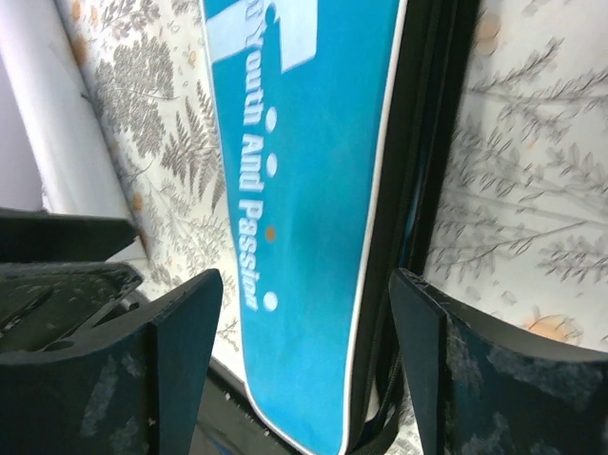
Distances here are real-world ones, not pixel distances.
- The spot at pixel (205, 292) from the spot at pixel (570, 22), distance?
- About 16.7 cm.
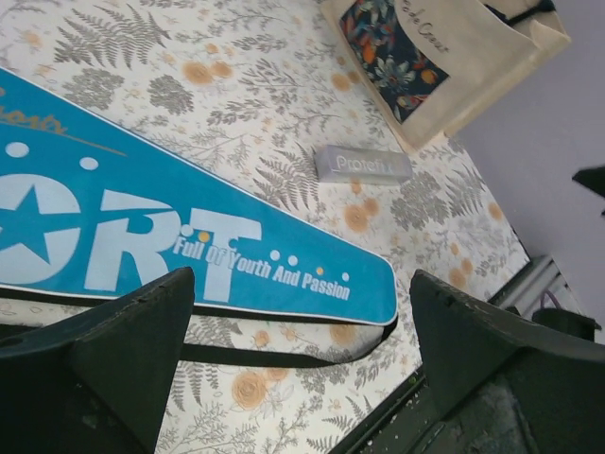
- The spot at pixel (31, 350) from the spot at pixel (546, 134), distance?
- About 85.2 cm.
